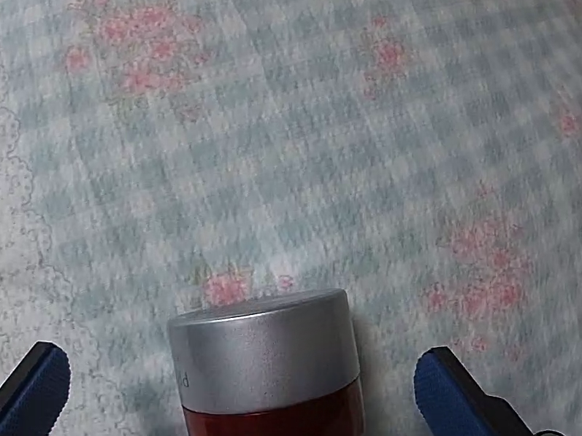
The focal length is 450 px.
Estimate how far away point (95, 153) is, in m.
0.152
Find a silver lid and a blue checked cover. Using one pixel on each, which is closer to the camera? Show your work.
Silver lid: pixel (266, 353), depth ≈ 10.5 cm
Blue checked cover: pixel (75, 64), depth ≈ 15.4 cm
Depths: 10.5 < 15.4
Closer: silver lid
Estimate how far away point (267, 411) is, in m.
0.103
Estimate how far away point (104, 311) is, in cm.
14.7
